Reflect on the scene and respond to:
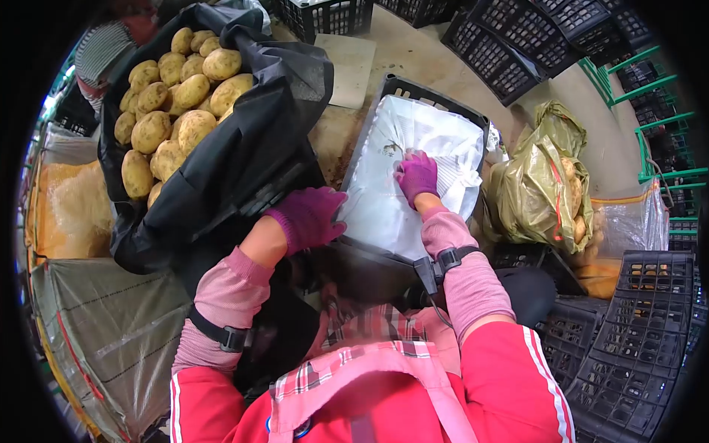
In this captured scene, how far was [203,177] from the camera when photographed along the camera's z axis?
0.228m

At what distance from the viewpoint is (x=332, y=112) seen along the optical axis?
0.796m

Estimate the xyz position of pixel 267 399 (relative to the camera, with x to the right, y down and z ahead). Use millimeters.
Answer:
(-109, 210, 199)

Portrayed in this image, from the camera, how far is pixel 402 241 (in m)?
0.533

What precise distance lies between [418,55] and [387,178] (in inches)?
30.13

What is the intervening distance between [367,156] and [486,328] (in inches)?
18.67

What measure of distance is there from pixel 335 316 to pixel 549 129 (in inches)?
42.82

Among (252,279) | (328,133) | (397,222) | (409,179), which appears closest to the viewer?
(252,279)

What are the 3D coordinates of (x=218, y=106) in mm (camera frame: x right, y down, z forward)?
(-223, -192, 294)

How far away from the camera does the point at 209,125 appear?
9.81 inches

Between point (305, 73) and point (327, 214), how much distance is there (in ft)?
0.645

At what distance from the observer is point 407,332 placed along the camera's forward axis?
17.05 inches

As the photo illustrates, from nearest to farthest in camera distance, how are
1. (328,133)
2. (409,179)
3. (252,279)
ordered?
(252,279), (409,179), (328,133)

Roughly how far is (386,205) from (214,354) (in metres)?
0.472

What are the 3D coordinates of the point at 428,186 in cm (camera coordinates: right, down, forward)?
(15.7, -7.8, 47.0)

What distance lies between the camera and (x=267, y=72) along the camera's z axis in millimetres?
208

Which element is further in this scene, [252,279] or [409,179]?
[409,179]

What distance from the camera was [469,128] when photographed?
52.8cm

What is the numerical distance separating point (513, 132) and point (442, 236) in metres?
0.889

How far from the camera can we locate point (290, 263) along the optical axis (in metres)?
0.529

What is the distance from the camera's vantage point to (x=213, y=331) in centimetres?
22.3

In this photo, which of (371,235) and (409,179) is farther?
(371,235)
